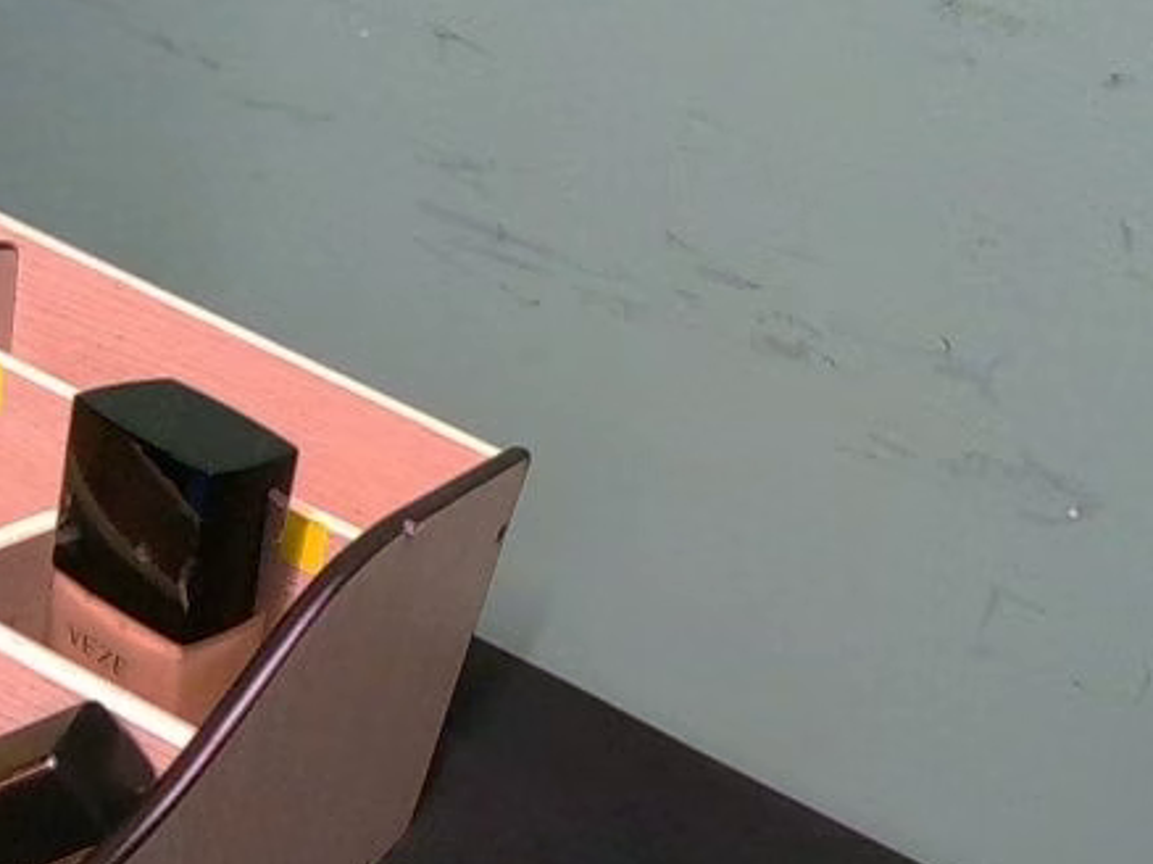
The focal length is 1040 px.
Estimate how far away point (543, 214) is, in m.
0.392
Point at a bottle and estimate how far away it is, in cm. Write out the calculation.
Position in the image: (177, 486)
Opposite edges: (59, 526), (261, 566)
Span in the image = √((261 - 59)² + (566 - 526)²) = 206 px
True span ≈ 4.0 cm
Distance from the camera = focal length × true span / span in the image = 1040 × 4.0 / 206 = 20.2 cm
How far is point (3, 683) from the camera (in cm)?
19.4
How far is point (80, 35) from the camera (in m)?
0.424
